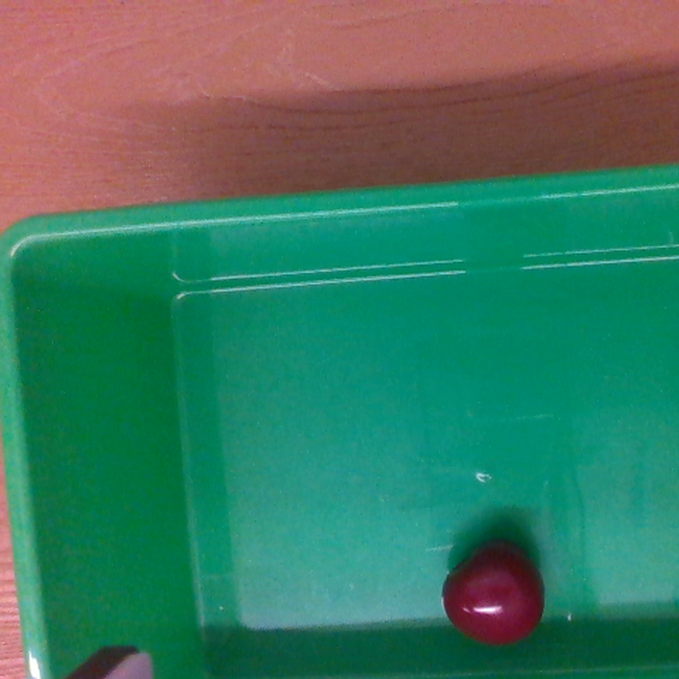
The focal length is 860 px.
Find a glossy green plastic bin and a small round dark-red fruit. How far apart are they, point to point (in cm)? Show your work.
Glossy green plastic bin: at (94, 425), depth ≈ 41.0 cm
Small round dark-red fruit: at (494, 594), depth ≈ 44.3 cm
Gap across the image ≈ 21.1 cm
Depth gap = 44.3 − 41.0 = 3.3 cm
Total distance = √(gap across the image² + depth gap²) = √(21.1² + 3.3²) = 21.4 cm
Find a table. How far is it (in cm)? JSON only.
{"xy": [265, 99], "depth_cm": 47.8}
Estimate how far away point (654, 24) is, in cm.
46.1
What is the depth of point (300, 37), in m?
0.474
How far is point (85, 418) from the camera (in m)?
0.404
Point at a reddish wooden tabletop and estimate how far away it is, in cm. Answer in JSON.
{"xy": [405, 84], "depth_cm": 47.2}
